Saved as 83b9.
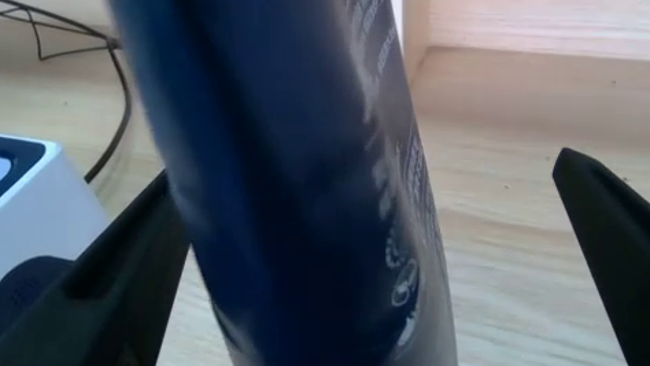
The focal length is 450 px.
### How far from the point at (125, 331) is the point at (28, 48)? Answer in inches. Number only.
22.8

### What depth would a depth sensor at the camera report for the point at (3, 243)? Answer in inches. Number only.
7.8

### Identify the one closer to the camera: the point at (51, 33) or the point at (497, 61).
point at (497, 61)

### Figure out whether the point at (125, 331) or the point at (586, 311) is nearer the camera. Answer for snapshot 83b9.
point at (125, 331)

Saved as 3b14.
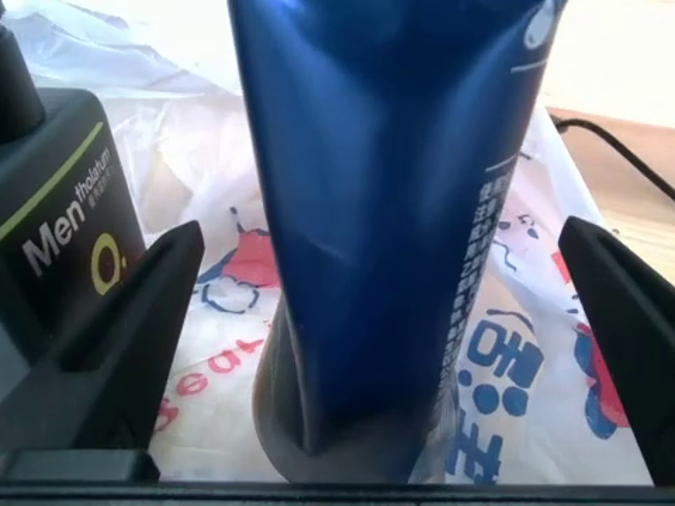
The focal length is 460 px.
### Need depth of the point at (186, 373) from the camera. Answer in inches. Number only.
6.4

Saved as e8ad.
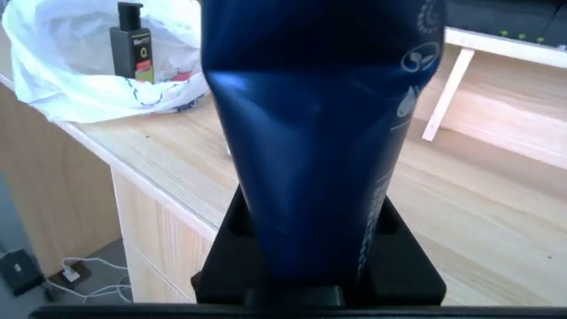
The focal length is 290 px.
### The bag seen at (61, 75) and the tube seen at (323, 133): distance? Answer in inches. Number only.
19.2

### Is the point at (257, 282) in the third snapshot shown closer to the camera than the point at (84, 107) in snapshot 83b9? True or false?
true

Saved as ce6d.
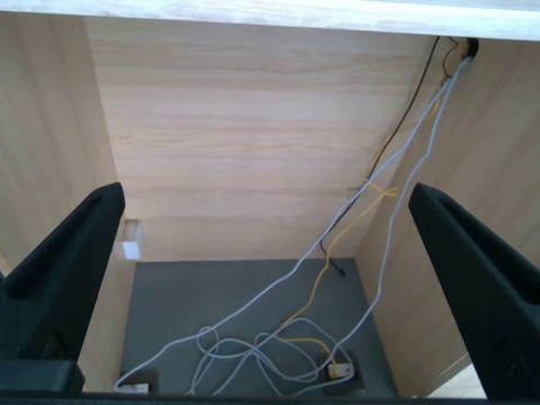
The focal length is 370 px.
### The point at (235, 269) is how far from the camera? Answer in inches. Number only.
45.4

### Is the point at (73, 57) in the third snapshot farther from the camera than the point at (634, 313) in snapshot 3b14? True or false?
true

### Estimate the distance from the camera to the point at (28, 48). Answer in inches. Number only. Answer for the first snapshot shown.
21.0

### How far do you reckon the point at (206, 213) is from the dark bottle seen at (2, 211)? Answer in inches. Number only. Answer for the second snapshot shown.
5.5

